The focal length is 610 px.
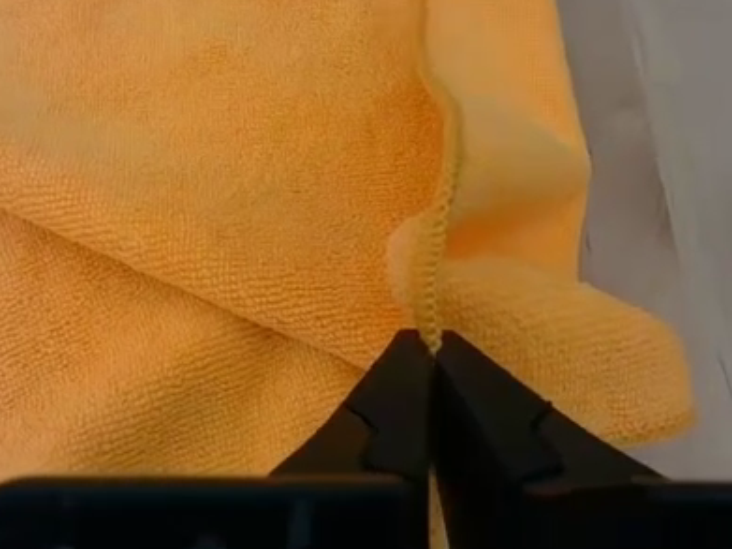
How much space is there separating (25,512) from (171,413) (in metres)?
0.128

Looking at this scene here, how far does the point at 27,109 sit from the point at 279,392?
0.109m

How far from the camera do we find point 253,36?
0.193 meters

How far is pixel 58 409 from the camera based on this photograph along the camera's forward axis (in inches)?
6.11

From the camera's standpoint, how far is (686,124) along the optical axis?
0.224m

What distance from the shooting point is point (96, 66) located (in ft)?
0.609

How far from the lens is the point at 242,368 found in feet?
0.539

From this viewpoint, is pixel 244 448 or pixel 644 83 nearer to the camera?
pixel 244 448

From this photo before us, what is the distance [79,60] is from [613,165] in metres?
0.181

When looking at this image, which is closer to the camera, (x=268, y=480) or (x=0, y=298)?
(x=268, y=480)

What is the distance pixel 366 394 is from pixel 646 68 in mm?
212

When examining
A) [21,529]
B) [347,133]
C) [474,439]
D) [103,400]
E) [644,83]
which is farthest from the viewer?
[644,83]

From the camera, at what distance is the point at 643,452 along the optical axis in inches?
7.08

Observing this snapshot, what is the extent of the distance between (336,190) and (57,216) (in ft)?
0.247

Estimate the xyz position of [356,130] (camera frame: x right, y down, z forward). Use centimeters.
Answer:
(-0.3, -4.4, 18.6)

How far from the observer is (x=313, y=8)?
19.8 cm

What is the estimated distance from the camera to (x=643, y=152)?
0.715 feet

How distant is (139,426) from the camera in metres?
0.155

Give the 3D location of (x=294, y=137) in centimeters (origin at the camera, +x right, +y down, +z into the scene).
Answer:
(-2.1, -4.2, 18.4)

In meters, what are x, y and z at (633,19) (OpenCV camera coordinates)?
(0.109, -0.104, 0.240)

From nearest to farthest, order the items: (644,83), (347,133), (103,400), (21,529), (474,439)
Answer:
(21,529), (474,439), (103,400), (347,133), (644,83)

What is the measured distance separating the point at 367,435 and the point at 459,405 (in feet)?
0.056
